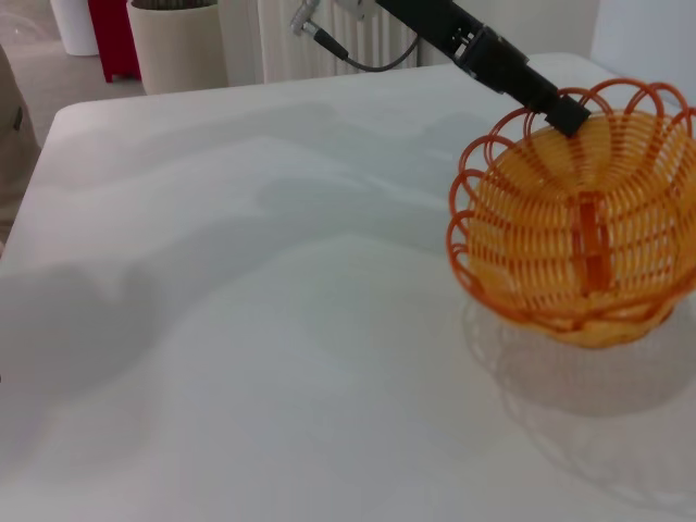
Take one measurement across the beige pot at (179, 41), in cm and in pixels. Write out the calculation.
Physical size ~ 24.7 cm
Edges: (136, 49), (221, 37)
Apparent size = sqrt((221 - 136)**2 + (49 - 37)**2) = 86 px
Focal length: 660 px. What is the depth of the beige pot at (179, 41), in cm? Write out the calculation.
Depth = focal length * physical size / apparent size = 660 * 24.7 / 86 = 189.6 cm
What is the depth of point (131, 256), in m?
0.43
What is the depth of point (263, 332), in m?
0.36
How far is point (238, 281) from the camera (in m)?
0.40
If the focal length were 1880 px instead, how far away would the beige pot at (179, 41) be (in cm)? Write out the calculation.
Depth = focal length * physical size / apparent size = 1880 * 24.7 / 86 = 540.0 cm
